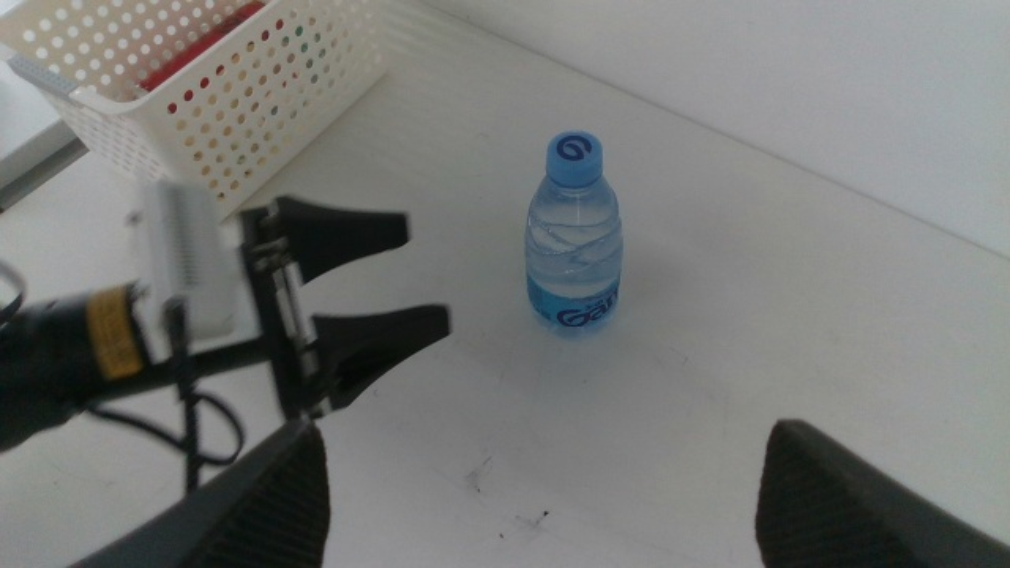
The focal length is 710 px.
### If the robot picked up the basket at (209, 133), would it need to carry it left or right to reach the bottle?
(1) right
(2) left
(1) right

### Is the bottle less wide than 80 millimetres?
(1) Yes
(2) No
(1) Yes

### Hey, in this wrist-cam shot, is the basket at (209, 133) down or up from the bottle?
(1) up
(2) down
(1) up

